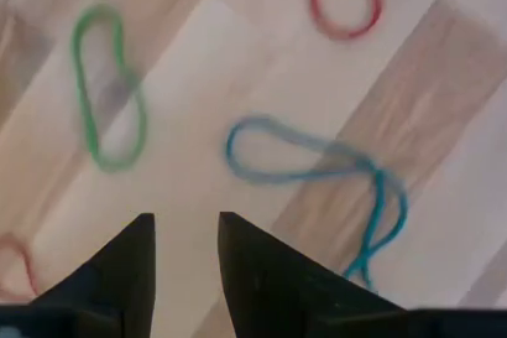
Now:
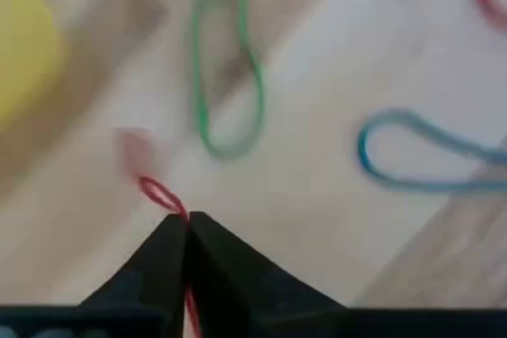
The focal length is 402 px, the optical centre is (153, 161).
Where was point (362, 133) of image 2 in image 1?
[230, 136]
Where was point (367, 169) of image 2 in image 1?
[235, 167]
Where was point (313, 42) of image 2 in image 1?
[182, 61]
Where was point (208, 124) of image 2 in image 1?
[98, 141]
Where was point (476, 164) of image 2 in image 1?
[319, 155]
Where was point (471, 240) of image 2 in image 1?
[318, 217]
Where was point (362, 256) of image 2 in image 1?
hidden
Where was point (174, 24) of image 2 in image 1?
[59, 52]
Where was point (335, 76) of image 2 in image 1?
[203, 89]
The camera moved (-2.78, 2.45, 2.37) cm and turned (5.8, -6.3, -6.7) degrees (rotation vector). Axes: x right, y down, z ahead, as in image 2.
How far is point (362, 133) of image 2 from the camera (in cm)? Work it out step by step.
Same point in image 1: (230, 136)
Lens distortion: small
With the camera's turn undone = (230, 136) rotated by (-5.8, 6.3, 6.7) degrees = (277, 189)
Shift in x = 277 - 362 = -85 px
Pixels from centre = 277 - 153 = 124 px
Depth = (focal length * move right - pixels from centre * move ahead) / shift = (402 * (-2.78) - 124 * 2.37) / (-85) = (-1117.56 - 293.88) / (-85) = -1411.44 / (-85) = 16.6 cm
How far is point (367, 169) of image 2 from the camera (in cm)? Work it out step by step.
Same point in image 1: (235, 167)
Lens distortion: small
With the camera's turn undone = (235, 167) rotated by (-5.8, 6.3, 6.7) degrees = (279, 221)
Shift in x = 279 - 367 = -88 px
Pixels from centre = 279 - 153 = 126 px
Depth = (focal length * move right - pixels from centre * move ahead) / shift = (402 * (-2.78) - 126 * 2.37) / (-88) = (-1117.56 - 298.62) / (-88) = -1416.18 / (-88) = 16.1 cm
